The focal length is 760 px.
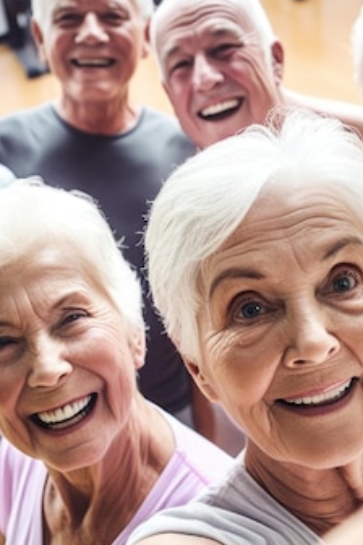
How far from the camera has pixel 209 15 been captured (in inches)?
76.4

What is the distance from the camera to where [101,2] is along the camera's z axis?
2.16 metres

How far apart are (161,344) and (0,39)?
24.9ft

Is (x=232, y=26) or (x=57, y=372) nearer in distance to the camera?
(x=57, y=372)

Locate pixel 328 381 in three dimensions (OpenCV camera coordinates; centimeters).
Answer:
(17, 13, 88)

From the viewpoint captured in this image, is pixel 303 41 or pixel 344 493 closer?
pixel 344 493

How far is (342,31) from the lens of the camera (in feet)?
21.2

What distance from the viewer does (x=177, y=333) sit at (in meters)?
1.03

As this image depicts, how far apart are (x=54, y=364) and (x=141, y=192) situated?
3.00 ft

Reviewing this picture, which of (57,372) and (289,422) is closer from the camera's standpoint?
(289,422)

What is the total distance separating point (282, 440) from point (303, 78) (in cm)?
501

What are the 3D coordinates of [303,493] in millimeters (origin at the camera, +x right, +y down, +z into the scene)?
(159, 288, 970)

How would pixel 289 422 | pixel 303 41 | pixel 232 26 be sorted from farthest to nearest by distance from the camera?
pixel 303 41 > pixel 232 26 > pixel 289 422

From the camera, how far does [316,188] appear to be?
0.95m

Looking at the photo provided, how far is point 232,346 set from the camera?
2.97 feet

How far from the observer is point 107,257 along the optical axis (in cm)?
136

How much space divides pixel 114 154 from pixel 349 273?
51.2 inches

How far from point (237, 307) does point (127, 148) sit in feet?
4.26

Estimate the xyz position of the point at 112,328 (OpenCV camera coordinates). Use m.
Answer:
(-0.12, 0.10, 1.30)

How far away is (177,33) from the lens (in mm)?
1961

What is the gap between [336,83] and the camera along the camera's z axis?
5.39 meters

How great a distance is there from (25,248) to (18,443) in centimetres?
33

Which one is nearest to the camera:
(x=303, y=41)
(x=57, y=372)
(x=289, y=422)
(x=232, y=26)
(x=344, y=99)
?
(x=289, y=422)
